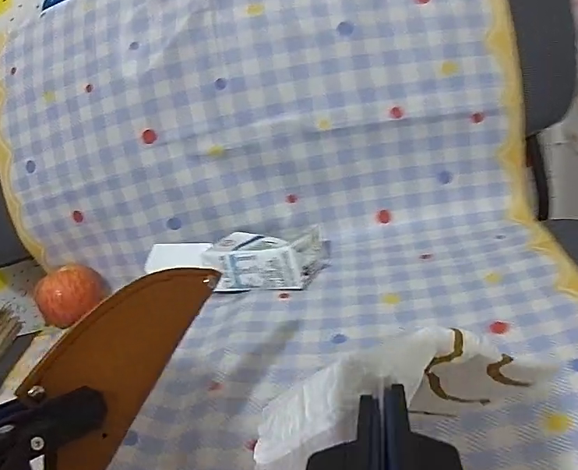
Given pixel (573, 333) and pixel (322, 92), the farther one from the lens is pixel (322, 92).
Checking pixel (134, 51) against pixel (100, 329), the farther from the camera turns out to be pixel (134, 51).
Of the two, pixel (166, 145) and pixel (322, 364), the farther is pixel (166, 145).
